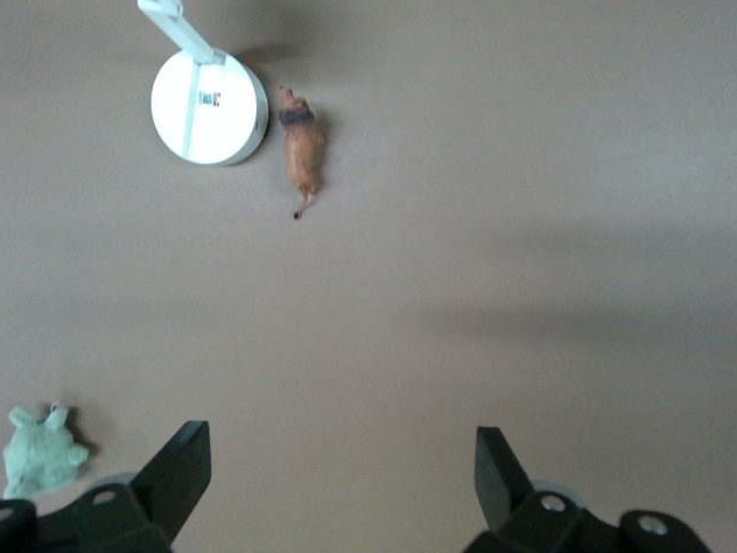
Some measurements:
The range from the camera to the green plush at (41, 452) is 568 millimetres.
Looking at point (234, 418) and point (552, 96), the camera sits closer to point (552, 96).
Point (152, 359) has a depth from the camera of 572 millimetres.
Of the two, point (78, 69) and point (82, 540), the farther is point (78, 69).
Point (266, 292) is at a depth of 538 millimetres.
